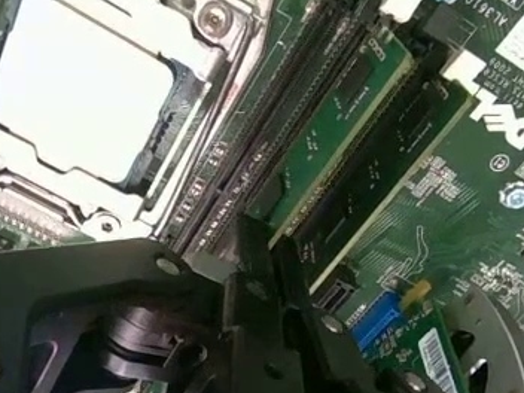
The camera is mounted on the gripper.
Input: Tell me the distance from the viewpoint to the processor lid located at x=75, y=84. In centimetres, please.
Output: 15.8 centimetres
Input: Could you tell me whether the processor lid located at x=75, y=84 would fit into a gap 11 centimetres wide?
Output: yep
